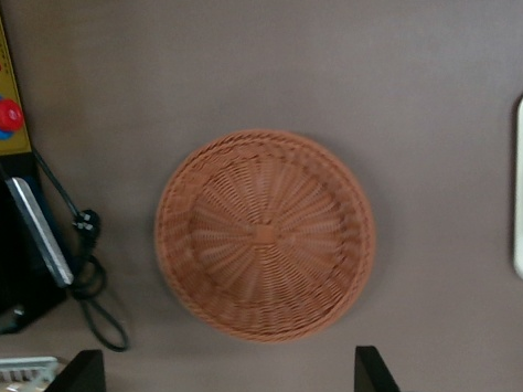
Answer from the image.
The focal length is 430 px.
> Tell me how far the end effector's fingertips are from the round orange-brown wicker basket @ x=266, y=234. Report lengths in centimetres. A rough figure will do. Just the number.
44
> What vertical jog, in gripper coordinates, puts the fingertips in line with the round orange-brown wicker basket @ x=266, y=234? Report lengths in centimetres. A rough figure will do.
down by 6
